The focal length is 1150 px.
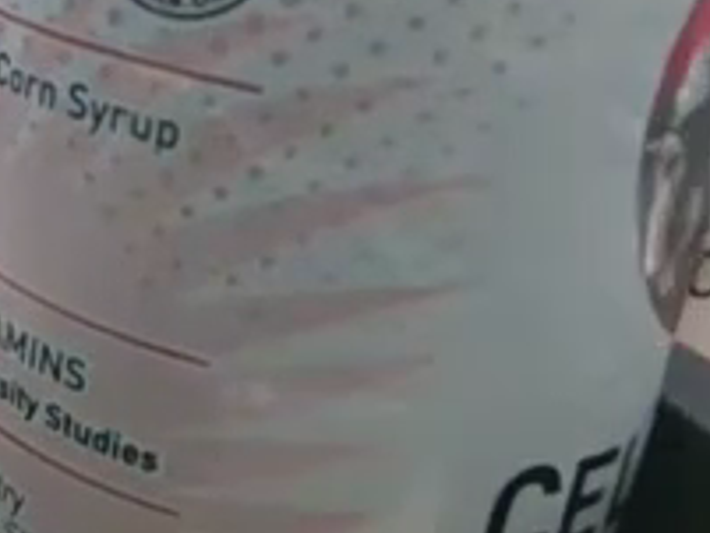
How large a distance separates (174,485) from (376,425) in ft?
0.041

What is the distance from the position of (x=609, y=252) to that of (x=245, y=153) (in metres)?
0.022

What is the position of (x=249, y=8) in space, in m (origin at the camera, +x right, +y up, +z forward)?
(-0.006, 0.013, 0.059)

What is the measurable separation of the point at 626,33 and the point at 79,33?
30mm

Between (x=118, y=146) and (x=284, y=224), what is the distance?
10 millimetres

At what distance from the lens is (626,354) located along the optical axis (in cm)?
7.5

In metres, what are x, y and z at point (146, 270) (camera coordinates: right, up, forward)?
(-0.012, 0.000, 0.065)

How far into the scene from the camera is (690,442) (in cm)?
8.4

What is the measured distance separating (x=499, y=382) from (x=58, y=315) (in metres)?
0.026

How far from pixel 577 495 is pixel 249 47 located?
37mm

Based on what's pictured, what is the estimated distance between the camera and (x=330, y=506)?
0.070m

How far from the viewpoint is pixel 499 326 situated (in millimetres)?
69

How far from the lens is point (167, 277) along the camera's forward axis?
2.55 inches

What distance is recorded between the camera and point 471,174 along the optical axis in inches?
2.51

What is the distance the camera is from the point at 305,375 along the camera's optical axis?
0.219 feet

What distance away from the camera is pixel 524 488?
0.075m

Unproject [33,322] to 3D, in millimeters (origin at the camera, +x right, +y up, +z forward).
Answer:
(-20, -4, 68)

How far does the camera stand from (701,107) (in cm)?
7.0
